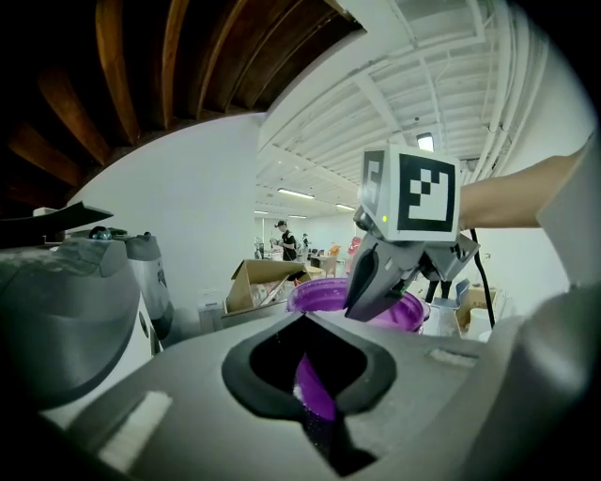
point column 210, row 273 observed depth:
43.5 in
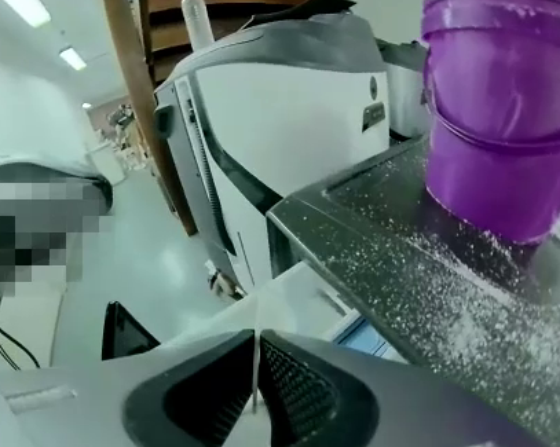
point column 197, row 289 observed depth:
52.0 in
